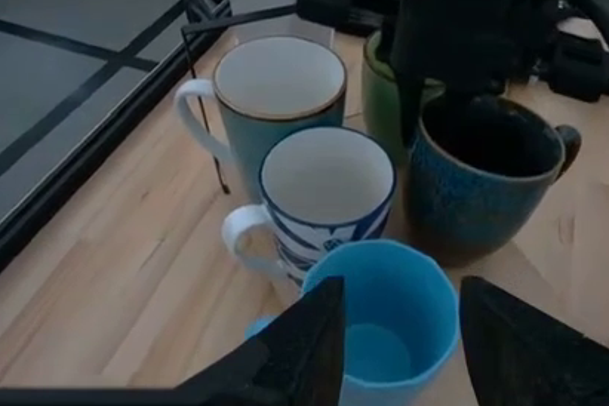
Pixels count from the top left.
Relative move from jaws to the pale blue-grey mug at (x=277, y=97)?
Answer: left 6.9 cm, up 2.3 cm, forward 22.8 cm
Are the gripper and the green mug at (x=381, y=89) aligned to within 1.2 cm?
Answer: no
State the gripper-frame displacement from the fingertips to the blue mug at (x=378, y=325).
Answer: left 0.2 cm, down 13.0 cm, forward 19.6 cm
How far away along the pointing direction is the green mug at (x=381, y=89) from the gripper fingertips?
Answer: 28.8 cm
